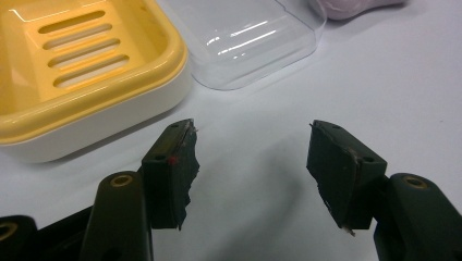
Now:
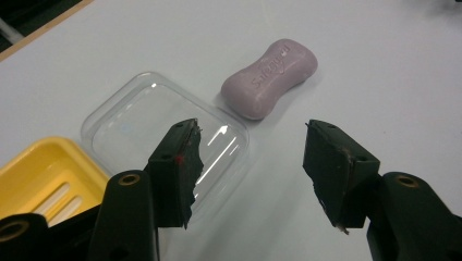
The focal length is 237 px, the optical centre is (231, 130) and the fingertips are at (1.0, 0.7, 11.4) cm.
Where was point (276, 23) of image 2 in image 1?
out of view
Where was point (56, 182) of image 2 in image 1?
[88, 7]
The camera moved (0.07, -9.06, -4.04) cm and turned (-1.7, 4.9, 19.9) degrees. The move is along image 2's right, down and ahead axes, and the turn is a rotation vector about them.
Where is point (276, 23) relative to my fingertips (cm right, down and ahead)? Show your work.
Same point in image 1: out of view, so can't triangulate
Estimated depth ≈ 27.8 cm
Right of the camera ≈ 5.3 cm
Down from the camera ≈ -12.7 cm
From the fingertips = (right, down, depth) − fingertips = (5.3, -12.7, 27.8) − (1.0, 0.7, 11.4) = (4.3, -13.4, 16.4) cm
If I closed now, would that point be between the fingertips? no
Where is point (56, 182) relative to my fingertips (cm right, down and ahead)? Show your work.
Same point in image 1: (88, 7)
Lens distortion: small
Without the rotation = (88, 7) rotated by (1.7, -4.9, -19.9) degrees = (19, 54)
Disparity in y = 54 − 182 = -128 px
Pixels from centre = 54 − 130 = -76 px
Depth = (focal length × move down − pixels from centre × move ahead) / disparity = (237 × (-9.06) − (-76) × (-4.04)) / (-128) = (-2147.22 − 307.04) / (-128) = -2454.26 / (-128) = 19.2 cm
Right of the camera = (x − centre x) × depth / focal length = (56 − 231) × 19.2 / 237 = -14.2 cm
Down from the camera = (y − centre y) × depth / focal length = (182 − 130) × 19.2 / 237 = 4.2 cm
From the fingertips = (right, down, depth) − fingertips = (-14.2, 4.2, 19.2) − (1.0, 0.7, 11.4) = (-15.2, 3.5, 7.8) cm
If I closed now, would that point be between the fingertips? no
